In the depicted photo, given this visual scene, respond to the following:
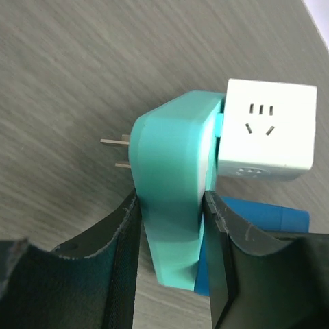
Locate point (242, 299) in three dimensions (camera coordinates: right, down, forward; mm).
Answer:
(20, 35, 67)

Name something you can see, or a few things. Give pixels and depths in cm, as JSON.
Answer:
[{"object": "teal socket block", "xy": [169, 171], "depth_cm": 12.3}, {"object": "white cube adapter", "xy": [269, 131], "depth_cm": 17.1}]

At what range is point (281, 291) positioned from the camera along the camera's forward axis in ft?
0.160

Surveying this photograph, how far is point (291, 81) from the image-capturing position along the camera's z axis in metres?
0.345

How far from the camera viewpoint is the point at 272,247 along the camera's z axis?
73 millimetres

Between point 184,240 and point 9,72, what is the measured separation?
140 mm

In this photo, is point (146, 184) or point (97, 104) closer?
point (146, 184)

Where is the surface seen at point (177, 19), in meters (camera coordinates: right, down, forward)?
(0.011, -0.129, 0.237)

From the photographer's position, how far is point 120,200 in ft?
0.629

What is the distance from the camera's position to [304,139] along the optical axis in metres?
0.168

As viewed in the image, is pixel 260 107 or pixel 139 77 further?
pixel 139 77

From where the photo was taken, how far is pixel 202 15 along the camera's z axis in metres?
0.255

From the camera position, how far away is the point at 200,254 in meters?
0.169

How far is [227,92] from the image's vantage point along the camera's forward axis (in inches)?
7.16

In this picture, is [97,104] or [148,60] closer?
[97,104]

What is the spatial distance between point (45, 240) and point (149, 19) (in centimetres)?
18.2

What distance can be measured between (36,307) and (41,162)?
0.443 ft
